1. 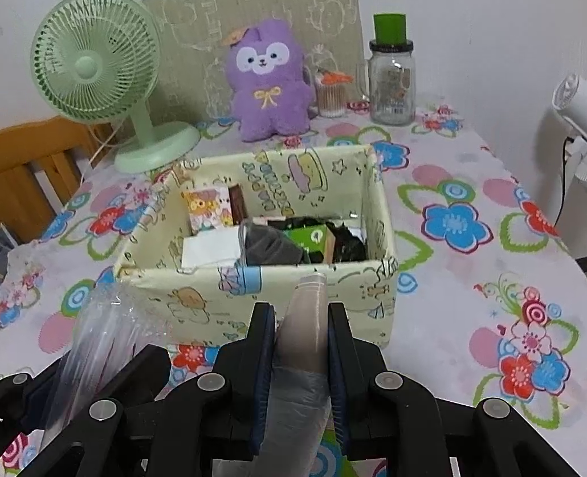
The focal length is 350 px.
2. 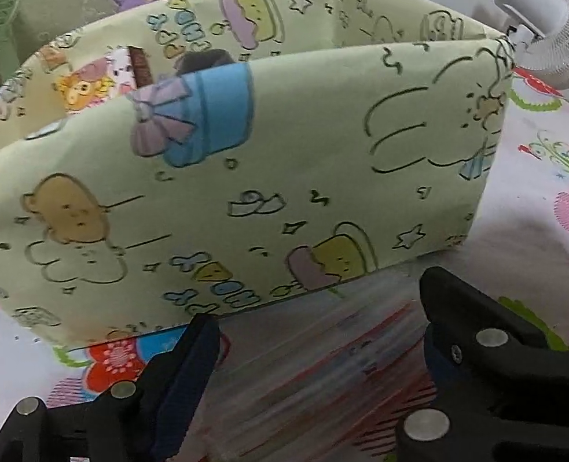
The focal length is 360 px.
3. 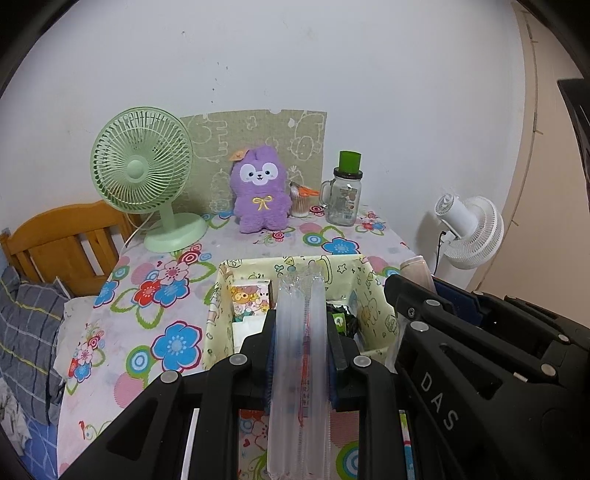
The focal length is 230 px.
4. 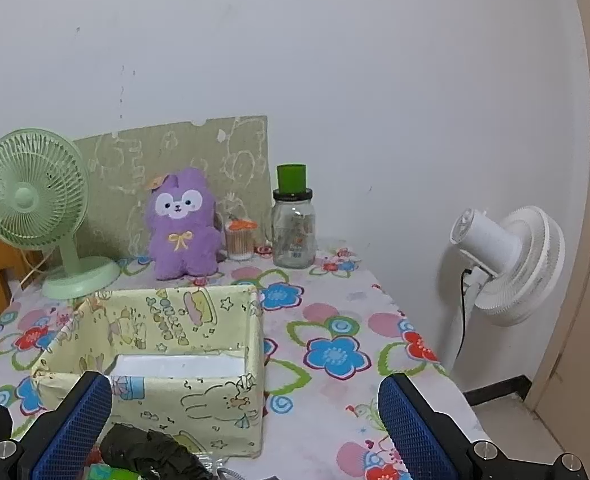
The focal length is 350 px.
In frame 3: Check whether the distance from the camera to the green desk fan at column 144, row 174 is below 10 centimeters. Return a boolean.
false
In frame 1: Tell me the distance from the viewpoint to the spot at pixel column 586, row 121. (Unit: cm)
about 48.2 centimeters
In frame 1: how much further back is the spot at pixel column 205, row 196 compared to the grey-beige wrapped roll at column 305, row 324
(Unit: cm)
about 21.6 centimeters
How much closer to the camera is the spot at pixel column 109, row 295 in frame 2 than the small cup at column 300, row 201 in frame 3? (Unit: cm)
46.8 centimeters
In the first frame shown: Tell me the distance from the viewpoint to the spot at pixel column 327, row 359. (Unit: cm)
about 10.3 centimeters
